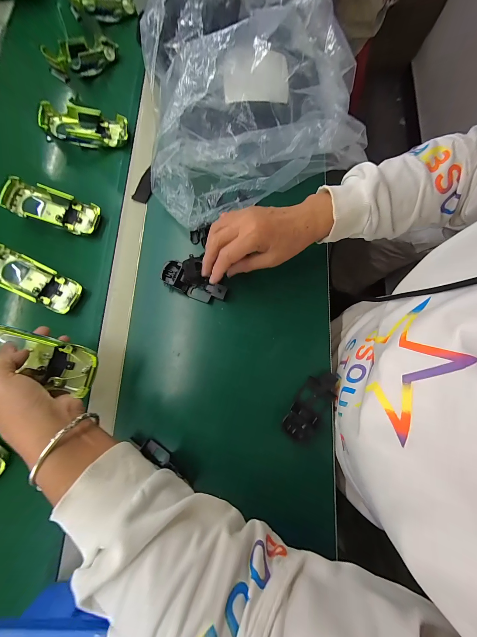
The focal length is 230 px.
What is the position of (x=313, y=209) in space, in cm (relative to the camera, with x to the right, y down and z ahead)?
(9.0, -13.0, 27.6)

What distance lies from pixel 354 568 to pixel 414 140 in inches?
82.50

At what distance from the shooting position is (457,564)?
126 mm

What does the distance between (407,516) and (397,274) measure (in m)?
0.964

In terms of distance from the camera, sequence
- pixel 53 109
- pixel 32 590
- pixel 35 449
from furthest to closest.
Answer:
1. pixel 53 109
2. pixel 32 590
3. pixel 35 449

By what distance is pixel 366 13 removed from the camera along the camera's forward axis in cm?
69.8

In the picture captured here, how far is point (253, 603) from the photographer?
157mm

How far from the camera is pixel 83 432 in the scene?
0.211 m

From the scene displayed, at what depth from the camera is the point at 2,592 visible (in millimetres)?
321

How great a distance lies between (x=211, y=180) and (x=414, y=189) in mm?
293

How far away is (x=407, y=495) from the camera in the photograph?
16.1 cm

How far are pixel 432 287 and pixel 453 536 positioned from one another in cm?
18.8

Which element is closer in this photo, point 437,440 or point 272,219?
point 437,440

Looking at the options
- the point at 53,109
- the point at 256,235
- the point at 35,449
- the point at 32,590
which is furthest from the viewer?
the point at 53,109

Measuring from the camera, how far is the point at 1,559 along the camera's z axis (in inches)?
13.63

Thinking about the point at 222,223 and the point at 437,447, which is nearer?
the point at 437,447

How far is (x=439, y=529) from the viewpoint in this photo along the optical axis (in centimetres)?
13.9

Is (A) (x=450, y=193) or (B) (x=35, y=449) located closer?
(B) (x=35, y=449)

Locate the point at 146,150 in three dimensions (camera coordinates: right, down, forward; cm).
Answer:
(-17.4, -31.7, 43.7)

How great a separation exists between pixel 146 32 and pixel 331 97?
28.7 cm

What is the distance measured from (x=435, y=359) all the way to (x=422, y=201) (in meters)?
0.191

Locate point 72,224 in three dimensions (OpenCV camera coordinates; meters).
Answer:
(-0.278, -0.158, 0.387)

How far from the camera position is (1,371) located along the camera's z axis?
0.707 feet
